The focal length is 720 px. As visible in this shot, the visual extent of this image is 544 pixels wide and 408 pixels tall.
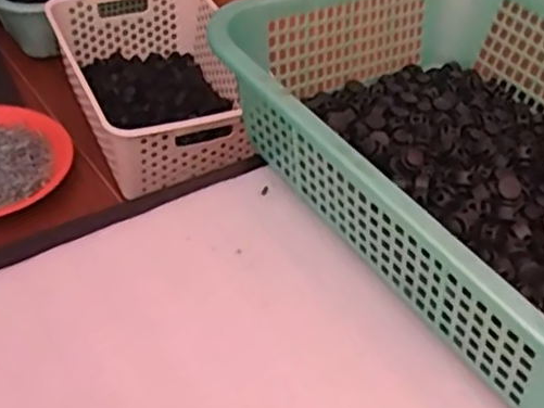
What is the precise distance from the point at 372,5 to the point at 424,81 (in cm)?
8.2

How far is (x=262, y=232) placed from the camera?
50.0 cm

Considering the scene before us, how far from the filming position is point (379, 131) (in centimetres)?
56.7

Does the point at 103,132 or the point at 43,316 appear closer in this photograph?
the point at 43,316

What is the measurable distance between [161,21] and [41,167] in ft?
0.991

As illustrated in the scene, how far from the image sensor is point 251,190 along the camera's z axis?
53.2cm

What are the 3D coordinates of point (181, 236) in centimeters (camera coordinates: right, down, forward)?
(-6.0, 2.1, 49.3)

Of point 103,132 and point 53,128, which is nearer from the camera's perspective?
point 103,132

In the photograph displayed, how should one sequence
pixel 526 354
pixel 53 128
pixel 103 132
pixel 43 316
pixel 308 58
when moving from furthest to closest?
1. pixel 53 128
2. pixel 103 132
3. pixel 308 58
4. pixel 43 316
5. pixel 526 354

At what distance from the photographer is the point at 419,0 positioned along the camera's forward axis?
0.634 metres

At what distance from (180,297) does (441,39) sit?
0.358 meters

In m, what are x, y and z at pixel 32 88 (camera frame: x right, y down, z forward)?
(-0.346, -0.168, 1.054)

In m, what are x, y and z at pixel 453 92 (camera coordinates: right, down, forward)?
(0.158, -0.097, 0.619)

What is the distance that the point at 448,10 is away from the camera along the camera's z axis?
64.2cm

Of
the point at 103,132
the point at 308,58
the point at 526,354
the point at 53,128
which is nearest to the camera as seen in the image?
the point at 526,354

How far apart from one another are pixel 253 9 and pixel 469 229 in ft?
0.756

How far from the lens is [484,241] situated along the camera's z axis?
460 mm

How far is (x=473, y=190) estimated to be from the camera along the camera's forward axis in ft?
1.637

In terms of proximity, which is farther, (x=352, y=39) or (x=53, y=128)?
(x=53, y=128)

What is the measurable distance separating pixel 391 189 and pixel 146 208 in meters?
0.201

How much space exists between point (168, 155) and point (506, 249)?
0.439 meters

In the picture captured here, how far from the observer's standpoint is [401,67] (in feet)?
2.138

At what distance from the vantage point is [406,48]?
0.651 metres
